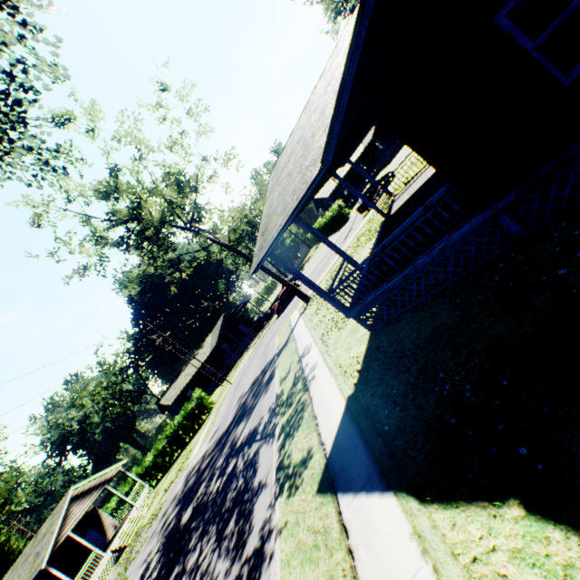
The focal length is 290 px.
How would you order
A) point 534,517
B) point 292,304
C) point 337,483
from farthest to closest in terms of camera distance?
1. point 292,304
2. point 337,483
3. point 534,517

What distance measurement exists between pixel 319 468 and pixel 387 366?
304 centimetres

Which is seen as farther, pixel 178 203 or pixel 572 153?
pixel 178 203

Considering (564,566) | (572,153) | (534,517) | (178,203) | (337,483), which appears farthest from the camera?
(178,203)

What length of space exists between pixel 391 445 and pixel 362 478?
0.86 metres

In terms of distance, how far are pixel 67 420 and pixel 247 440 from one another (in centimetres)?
8243

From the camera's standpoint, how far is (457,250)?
28.0 ft

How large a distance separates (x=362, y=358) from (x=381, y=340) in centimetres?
84

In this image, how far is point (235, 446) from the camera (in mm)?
15438

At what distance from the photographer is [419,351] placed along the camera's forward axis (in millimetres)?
6957

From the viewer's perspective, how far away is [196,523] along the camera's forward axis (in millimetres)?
12727

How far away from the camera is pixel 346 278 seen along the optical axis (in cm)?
891

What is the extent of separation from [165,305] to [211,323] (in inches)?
411

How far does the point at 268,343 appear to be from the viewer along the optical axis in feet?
97.9

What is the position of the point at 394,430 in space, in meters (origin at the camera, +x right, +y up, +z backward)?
(2.14, -2.88, -5.92)

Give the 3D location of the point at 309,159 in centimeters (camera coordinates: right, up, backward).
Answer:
(51, 342, -762)

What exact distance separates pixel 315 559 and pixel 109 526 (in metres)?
36.4

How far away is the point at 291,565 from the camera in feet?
19.0

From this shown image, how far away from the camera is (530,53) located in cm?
459

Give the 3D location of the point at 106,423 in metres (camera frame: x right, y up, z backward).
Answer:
(-50.03, -36.44, -79.06)

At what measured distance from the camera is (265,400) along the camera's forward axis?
16.2 metres

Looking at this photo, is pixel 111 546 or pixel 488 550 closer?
pixel 488 550

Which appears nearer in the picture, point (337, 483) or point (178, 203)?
point (337, 483)
